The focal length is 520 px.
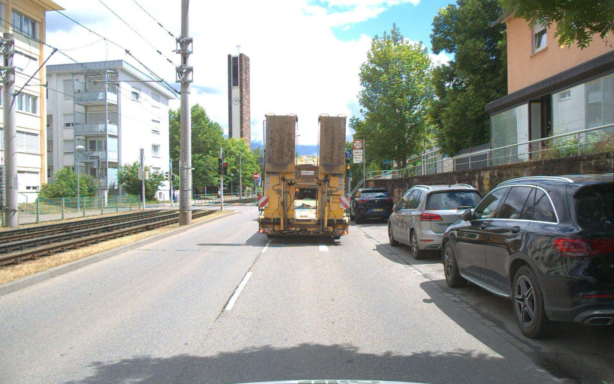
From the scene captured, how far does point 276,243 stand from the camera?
47.8 feet

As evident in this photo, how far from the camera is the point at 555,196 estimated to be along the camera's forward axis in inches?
217

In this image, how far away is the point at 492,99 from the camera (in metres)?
24.1

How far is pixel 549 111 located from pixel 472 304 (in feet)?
44.2

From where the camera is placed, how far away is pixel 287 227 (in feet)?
46.9

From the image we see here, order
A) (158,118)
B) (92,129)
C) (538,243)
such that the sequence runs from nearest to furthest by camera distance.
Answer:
(538,243) < (92,129) < (158,118)

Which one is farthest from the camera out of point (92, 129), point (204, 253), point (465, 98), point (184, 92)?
point (92, 129)

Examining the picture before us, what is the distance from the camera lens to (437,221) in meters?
10.9

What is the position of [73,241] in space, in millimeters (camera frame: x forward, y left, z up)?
(16988, 7867, -1646)

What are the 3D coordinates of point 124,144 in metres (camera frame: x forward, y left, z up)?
(53.77, 19.56, 4.42)

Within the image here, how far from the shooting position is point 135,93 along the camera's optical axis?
56265 millimetres

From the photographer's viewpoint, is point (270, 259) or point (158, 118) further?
point (158, 118)

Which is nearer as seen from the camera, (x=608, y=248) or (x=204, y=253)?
(x=608, y=248)

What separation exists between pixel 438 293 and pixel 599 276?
321cm

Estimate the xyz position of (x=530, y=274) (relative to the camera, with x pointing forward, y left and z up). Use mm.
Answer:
(5504, -2327, -872)

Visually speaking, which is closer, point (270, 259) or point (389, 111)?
point (270, 259)

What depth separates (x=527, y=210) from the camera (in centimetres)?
594

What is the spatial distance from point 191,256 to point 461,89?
1937 cm

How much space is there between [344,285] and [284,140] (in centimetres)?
657

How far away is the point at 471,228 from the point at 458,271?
0.87 metres

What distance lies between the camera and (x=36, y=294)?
7.38 m

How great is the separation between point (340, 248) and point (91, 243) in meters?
7.60

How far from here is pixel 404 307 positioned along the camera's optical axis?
270 inches
